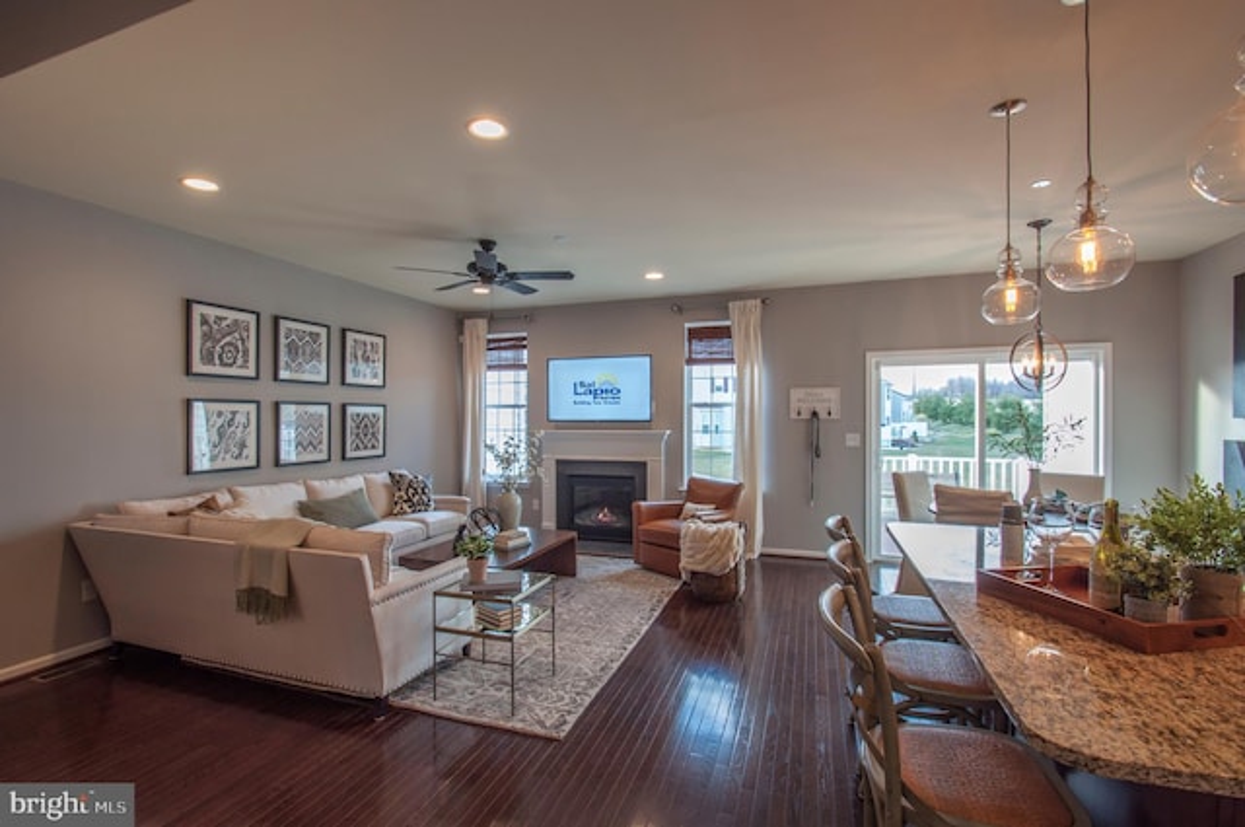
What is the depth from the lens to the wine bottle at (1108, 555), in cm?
147.1
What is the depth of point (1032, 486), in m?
3.57
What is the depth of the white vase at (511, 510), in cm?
468.4
